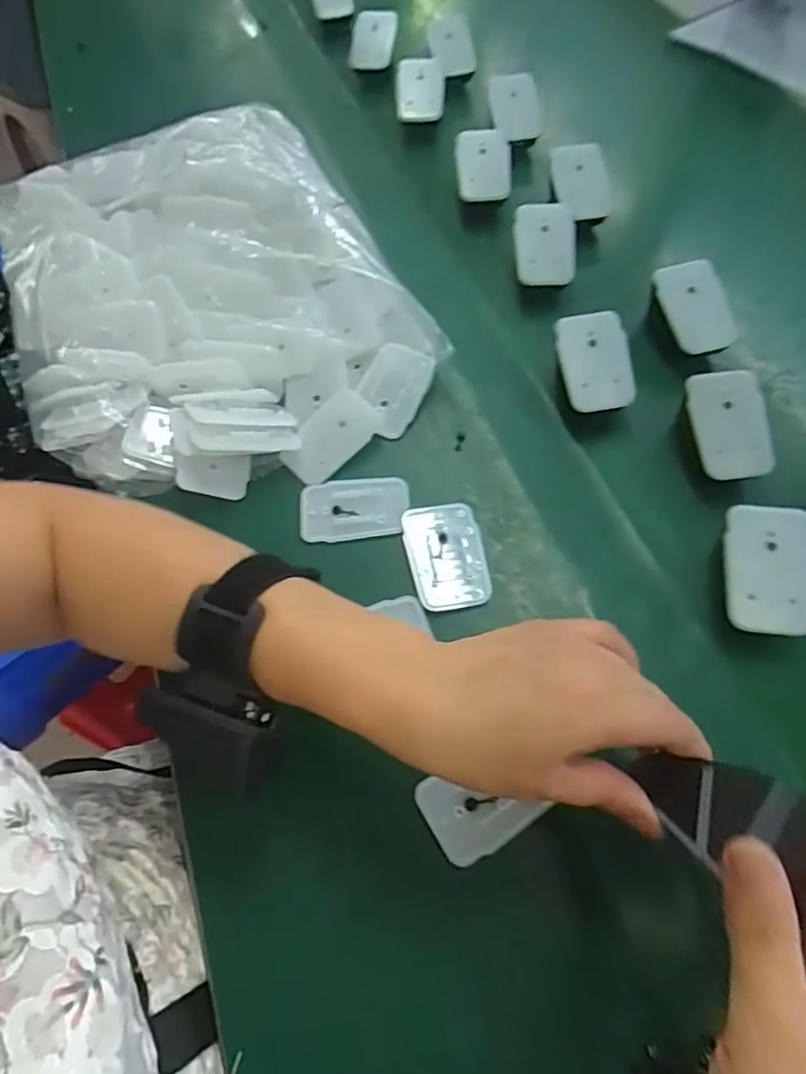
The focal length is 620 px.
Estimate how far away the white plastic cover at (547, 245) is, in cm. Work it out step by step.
Endpoints: (545, 203), (545, 287)
Actual size ~ 6.4 cm
Size in pixels = 287 - 203 = 84 px
Depth = focal length * actual size / size in pixels = 620 * 6.4 / 84 = 47.2 cm
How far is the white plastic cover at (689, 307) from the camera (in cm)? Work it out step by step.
Endpoints: (678, 263), (713, 353)
Actual size ~ 6.7 cm
Size in pixels = sqrt((713 - 678)**2 + (353 - 263)**2) = 97 px
Depth = focal length * actual size / size in pixels = 620 * 6.7 / 97 = 42.8 cm
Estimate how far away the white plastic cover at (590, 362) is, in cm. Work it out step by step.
Endpoints: (586, 314), (603, 411)
Actual size ~ 6.6 cm
Size in pixels = sqrt((603 - 586)**2 + (411 - 314)**2) = 98 px
Depth = focal length * actual size / size in pixels = 620 * 6.6 / 98 = 41.8 cm
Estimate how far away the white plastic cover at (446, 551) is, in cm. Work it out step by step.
Endpoints: (435, 505), (459, 610)
Actual size ~ 6.5 cm
Size in pixels = sqrt((459 - 435)**2 + (610 - 505)**2) = 108 px
Depth = focal length * actual size / size in pixels = 620 * 6.5 / 108 = 37.3 cm
